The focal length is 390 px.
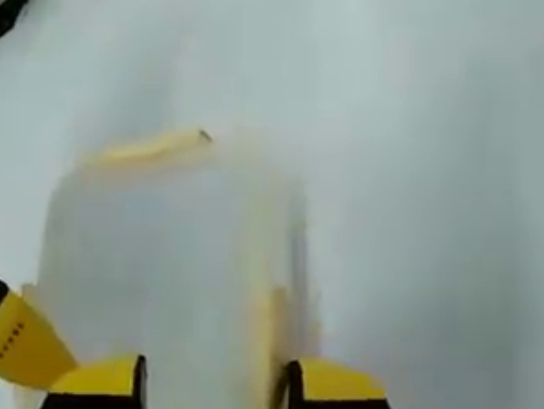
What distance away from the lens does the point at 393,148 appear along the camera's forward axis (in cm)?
19.5

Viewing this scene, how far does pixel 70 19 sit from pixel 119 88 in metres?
0.171

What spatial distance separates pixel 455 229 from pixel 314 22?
159mm

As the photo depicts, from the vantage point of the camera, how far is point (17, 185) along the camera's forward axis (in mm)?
283

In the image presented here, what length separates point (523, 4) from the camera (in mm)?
193

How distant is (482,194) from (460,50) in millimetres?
90

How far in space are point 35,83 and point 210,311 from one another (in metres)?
0.306

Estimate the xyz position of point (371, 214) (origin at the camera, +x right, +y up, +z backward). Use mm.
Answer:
(49, -5, -188)

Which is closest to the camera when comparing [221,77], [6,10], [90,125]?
[221,77]

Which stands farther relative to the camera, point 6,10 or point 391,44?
point 6,10

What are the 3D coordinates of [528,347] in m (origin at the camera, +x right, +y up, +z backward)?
(0.122, -0.067, -0.142)

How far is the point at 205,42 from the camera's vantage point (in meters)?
0.263

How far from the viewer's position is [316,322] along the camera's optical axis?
7.05 inches

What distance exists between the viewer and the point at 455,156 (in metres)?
0.182

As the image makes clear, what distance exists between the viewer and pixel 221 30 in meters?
0.262

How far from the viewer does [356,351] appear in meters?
0.169

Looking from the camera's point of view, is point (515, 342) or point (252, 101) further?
point (252, 101)

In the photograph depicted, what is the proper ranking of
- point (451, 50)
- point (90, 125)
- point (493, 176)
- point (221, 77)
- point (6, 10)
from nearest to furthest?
1. point (493, 176)
2. point (451, 50)
3. point (221, 77)
4. point (90, 125)
5. point (6, 10)

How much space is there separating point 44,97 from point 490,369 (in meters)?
0.399

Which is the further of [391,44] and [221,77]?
[221,77]

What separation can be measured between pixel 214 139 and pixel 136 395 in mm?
173

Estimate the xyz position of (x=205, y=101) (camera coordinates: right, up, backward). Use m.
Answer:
(-0.043, 0.067, -0.244)

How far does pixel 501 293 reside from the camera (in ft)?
0.510
